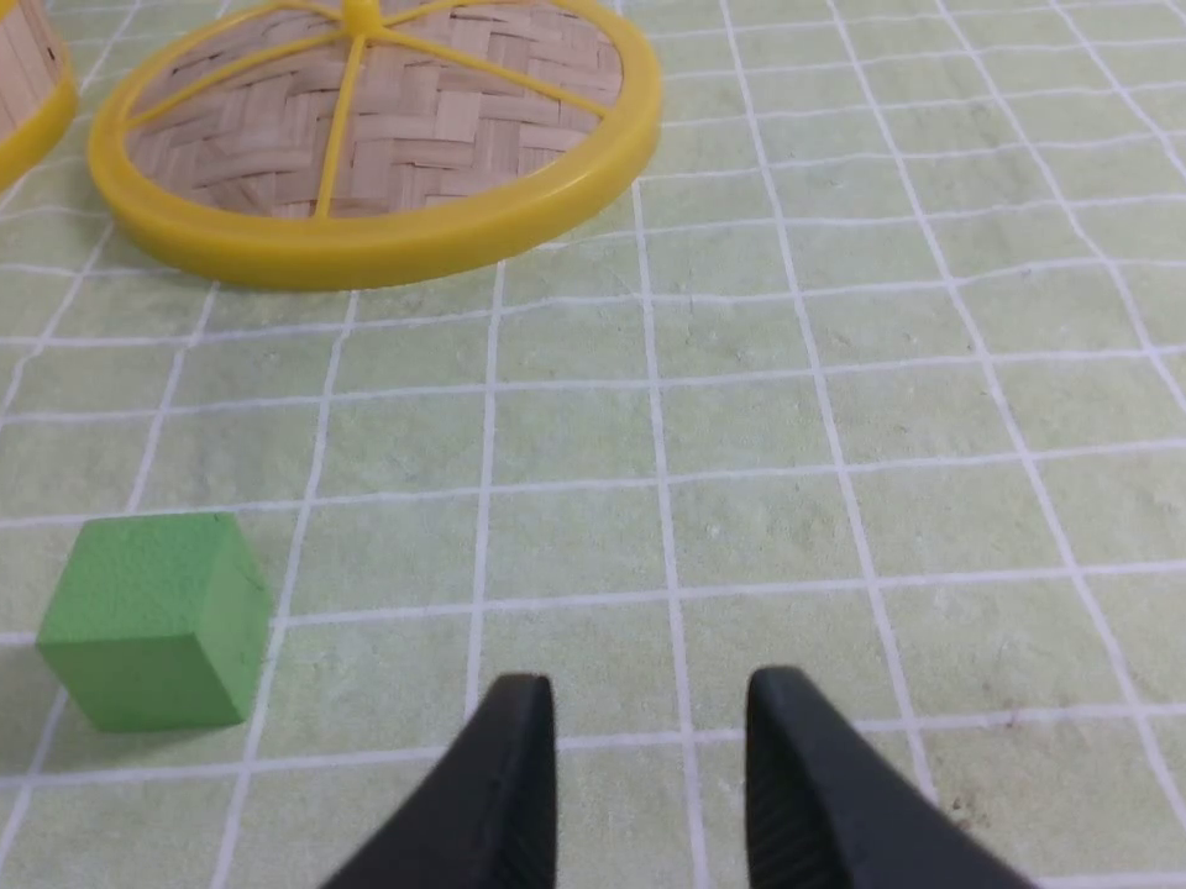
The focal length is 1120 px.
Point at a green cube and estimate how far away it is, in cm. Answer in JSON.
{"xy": [155, 621], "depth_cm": 23.9}
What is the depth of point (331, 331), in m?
0.364
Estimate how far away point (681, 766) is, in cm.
24.7
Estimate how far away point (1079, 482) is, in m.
0.301
